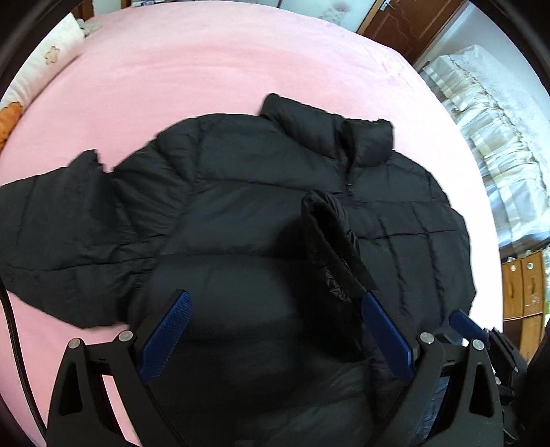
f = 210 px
Prompt: Which of point 260,341 and the black puffer jacket seen at 275,179 is the camera farther from?
Response: Farther: the black puffer jacket seen at 275,179

Prompt: Compute the norm of the vector from the pink bed seen at 206,62 to point 391,164. In m, please.
Response: I'd say 0.405 m.

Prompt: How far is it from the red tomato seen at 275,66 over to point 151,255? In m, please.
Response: I don't see a red tomato.

